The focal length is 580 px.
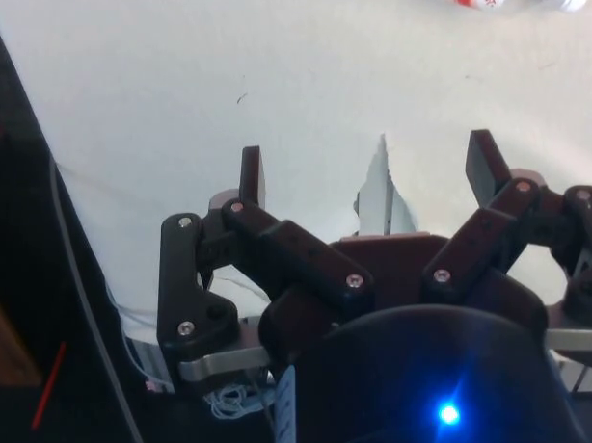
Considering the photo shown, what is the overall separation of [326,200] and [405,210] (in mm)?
93

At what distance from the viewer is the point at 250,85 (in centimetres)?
59.7

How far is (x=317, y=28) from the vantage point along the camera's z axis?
55.5cm

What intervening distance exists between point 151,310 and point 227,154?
1.009 ft

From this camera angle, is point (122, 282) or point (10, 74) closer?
point (122, 282)

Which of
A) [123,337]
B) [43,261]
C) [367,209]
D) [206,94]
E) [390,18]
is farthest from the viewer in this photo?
[43,261]

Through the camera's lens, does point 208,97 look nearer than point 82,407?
Yes

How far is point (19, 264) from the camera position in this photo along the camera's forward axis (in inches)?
51.23

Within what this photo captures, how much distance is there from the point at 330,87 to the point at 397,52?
0.07 m

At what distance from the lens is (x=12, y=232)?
4.579 ft

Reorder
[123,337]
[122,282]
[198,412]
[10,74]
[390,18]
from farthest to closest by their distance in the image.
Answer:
[10,74]
[198,412]
[123,337]
[122,282]
[390,18]

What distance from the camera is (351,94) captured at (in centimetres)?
60.0

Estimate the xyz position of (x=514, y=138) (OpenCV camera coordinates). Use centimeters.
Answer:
(23.0, -8.8, 62.7)

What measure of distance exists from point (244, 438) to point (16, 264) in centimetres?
67.2

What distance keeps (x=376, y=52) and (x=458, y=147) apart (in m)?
0.14

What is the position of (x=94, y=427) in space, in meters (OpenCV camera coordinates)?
(-0.354, 0.361, 1.026)

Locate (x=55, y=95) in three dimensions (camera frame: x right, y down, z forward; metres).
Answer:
(-0.249, -0.130, 0.613)

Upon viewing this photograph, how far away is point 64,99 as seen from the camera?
0.61 metres

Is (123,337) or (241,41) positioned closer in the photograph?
(241,41)

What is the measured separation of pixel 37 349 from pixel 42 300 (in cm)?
13.5

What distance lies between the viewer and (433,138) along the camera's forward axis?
631 millimetres

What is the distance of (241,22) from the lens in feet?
1.82

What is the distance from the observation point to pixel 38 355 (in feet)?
3.51
